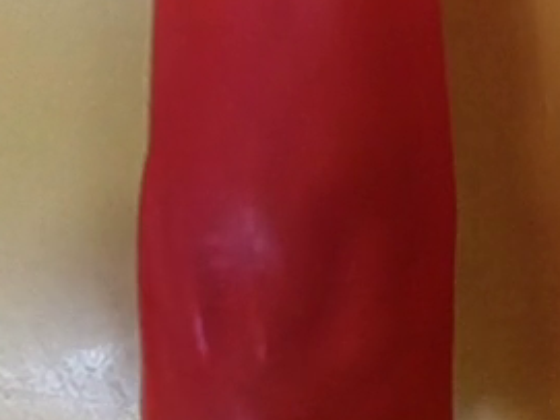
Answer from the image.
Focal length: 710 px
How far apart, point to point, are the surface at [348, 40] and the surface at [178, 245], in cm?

About 2.4cm, straight-line.

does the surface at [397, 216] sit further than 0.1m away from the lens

no

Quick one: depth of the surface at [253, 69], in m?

About 0.060m.

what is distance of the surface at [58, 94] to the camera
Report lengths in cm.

Depth: 8.7cm.

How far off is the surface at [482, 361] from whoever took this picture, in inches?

I'd say 4.1in.

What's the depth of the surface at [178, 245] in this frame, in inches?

2.6in, roughly.

